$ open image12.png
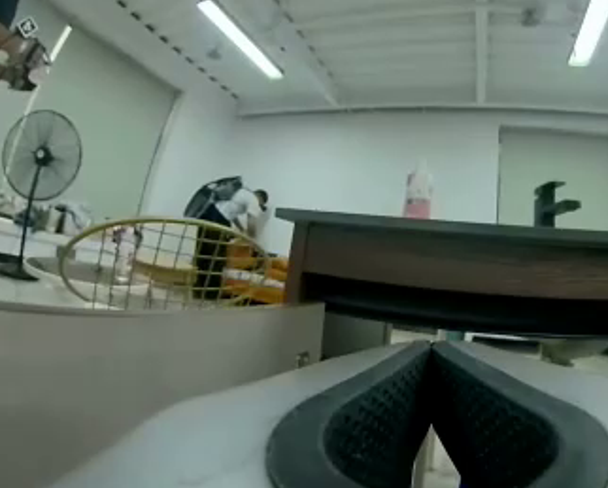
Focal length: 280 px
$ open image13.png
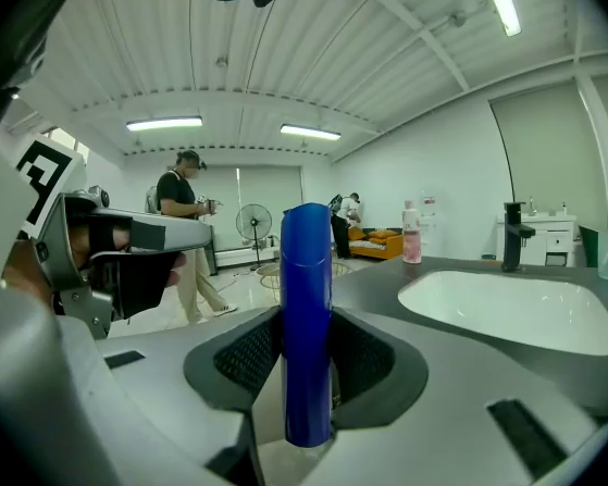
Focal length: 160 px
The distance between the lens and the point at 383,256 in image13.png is 2.73 m.
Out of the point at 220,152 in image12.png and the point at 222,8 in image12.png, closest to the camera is the point at 222,8 in image12.png.
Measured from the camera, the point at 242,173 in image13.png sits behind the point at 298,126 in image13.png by 1.52 m.
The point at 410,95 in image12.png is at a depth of 2.99 m.
